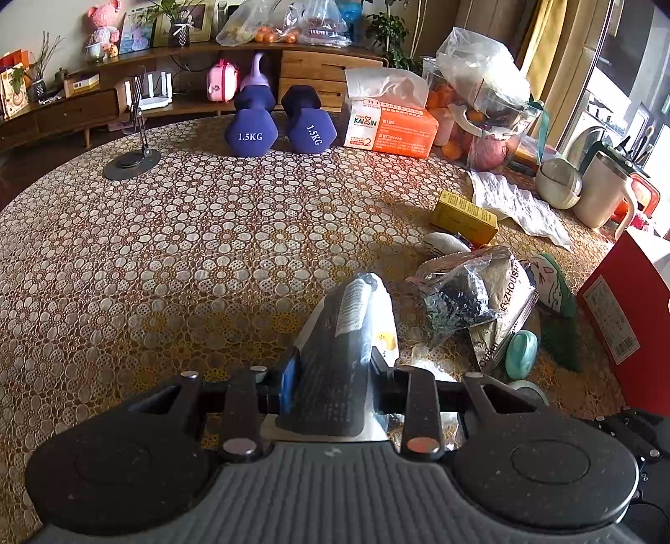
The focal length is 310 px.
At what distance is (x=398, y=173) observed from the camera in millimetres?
398

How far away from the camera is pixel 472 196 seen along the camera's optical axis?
398 mm

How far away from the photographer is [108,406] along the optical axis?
0.506ft

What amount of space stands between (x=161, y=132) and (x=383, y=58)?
1.355 meters

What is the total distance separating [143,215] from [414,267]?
27.4 centimetres

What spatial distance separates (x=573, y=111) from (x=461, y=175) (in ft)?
5.046

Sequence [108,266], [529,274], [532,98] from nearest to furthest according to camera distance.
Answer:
1. [108,266]
2. [529,274]
3. [532,98]

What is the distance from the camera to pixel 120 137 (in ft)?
4.281

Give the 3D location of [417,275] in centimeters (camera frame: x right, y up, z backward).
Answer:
(6.2, 0.2, -22.3)

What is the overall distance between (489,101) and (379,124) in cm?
17.8

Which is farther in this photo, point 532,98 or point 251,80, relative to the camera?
point 251,80

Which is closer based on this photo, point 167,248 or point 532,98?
point 167,248

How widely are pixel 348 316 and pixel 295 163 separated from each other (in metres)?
0.287

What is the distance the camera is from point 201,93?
139.4 cm

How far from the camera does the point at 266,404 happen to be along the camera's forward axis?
0.089m

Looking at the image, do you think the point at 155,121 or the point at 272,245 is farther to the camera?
the point at 155,121

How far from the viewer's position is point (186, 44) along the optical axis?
1137mm

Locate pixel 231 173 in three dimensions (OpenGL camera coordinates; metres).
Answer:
(-0.117, 0.123, -0.341)

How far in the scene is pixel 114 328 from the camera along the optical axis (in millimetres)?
192

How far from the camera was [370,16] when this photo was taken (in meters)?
1.271

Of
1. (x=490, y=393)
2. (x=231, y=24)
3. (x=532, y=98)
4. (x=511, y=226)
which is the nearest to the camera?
(x=490, y=393)

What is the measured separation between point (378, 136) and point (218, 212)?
0.251 metres

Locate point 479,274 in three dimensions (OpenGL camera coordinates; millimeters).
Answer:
(108, 3, -213)
